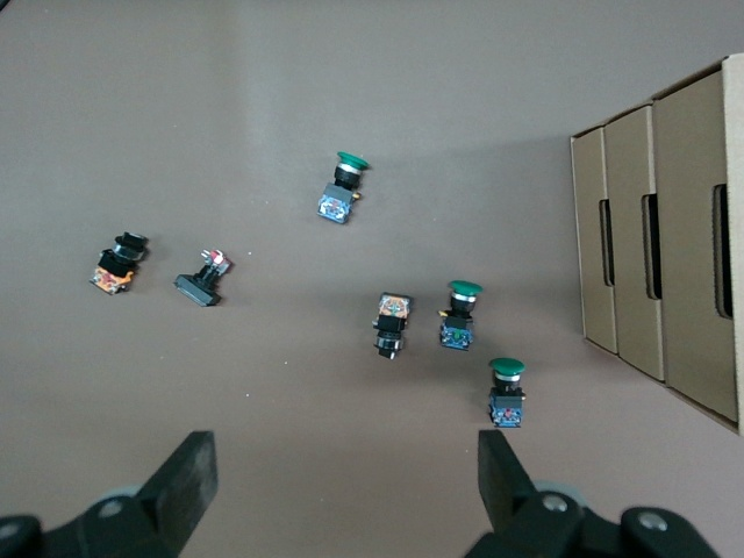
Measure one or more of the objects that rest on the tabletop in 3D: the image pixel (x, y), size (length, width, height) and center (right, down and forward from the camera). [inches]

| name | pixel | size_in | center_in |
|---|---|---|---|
| beige cardboard box | [628, 138] | [9.0, 0.6, 6.4] | [9.5, -1.4, 17.9] |
| green push button switch | [462, 287] | [1.3, 0.6, 1.1] | [4.4, 0.4, 21.1] |
| green push button switch | [501, 366] | [1.5, 0.7, 1.1] | [6.4, 4.2, 21.4] |

